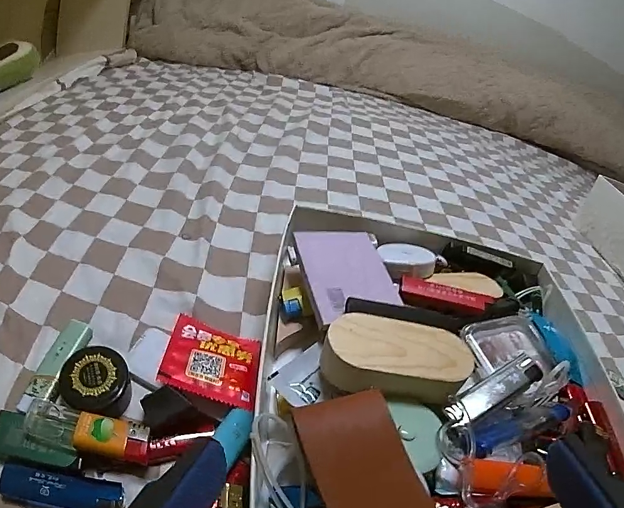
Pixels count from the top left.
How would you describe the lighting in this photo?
Dim, soft indoor light

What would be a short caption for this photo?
Box of small items on a checkered cloth

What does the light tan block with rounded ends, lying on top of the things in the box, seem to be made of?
It seems to be made of wood.

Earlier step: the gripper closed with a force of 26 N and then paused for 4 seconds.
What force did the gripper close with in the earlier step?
The gripper closed with a force of 26 N.

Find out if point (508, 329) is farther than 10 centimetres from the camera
Yes

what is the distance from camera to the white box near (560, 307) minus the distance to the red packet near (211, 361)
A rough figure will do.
The white box near (560, 307) sits deeper in the scene than the red packet near (211, 361), by 8 centimetres.

